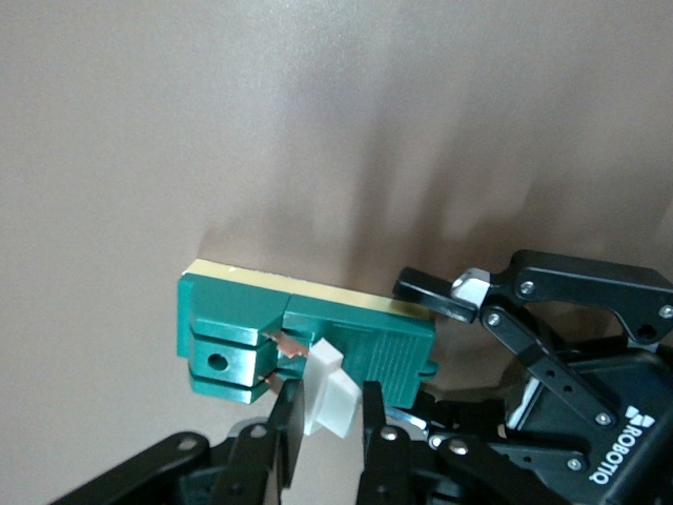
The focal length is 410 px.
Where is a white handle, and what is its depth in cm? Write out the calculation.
Location: (328, 395)
Endpoints: (331, 345), (331, 431)
Size in pixels = 431 - 345 = 86 px
Physical size: about 3.4 cm
Depth = focal length * physical size / size in pixels = 410 * 3.4 / 86 = 16.2 cm
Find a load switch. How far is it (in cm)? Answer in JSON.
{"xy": [248, 321], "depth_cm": 16.4}
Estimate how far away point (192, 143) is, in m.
0.182
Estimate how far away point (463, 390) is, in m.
0.218
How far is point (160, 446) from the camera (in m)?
0.111
